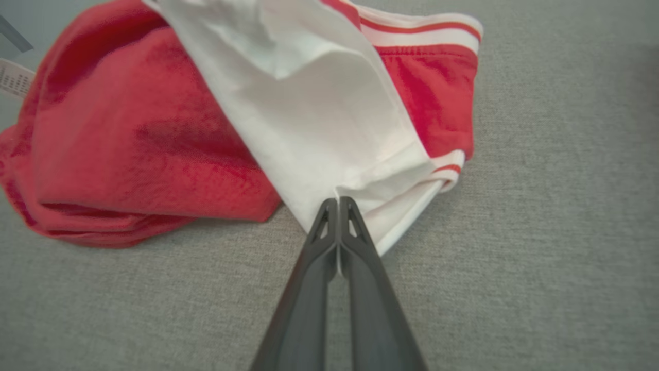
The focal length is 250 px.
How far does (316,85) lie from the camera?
3.49 inches

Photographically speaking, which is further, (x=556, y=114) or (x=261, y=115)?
(x=556, y=114)

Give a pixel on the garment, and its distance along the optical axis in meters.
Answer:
(129, 138), 0.095 meters

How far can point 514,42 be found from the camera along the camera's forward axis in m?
0.183

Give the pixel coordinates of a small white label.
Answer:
(12, 77)

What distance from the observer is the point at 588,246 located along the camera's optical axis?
0.102 m

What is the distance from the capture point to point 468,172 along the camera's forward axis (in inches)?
4.99

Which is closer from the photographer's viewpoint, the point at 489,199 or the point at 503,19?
the point at 489,199

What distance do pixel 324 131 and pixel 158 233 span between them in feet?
0.331

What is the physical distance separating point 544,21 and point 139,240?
32.6cm

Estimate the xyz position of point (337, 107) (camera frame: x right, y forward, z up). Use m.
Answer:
(0.003, 0.094, 0.029)

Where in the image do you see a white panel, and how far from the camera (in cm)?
(309, 118), 9.4 cm

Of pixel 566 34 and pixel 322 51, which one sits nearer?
pixel 322 51

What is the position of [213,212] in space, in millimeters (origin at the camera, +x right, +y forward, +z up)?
(-53, 115, -13)

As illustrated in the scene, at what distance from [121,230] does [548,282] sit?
189 mm

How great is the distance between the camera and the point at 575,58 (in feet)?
0.543

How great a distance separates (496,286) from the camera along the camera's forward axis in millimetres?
100

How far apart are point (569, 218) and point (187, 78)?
0.171 meters

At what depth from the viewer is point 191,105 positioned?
0.321 ft

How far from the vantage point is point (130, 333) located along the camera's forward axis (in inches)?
4.39
